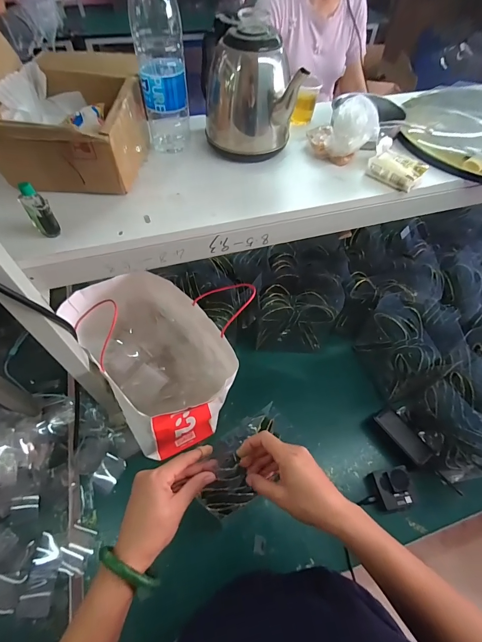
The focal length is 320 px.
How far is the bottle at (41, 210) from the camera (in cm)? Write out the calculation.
Endpoints: (22, 182), (55, 237)
Real size ~ 7.5 cm
Apparent size = sqrt((55 - 22)**2 + (237 - 182)**2) = 64 px
Depth = focal length * real size / apparent size = 320 * 7.5 / 64 = 37.5 cm
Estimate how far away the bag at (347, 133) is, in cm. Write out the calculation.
Endpoints: (314, 154), (375, 106)
Real size ~ 11.9 cm
Apparent size = sqrt((375 - 314)**2 + (154 - 106)**2) = 78 px
Depth = focal length * real size / apparent size = 320 * 11.9 / 78 = 48.8 cm
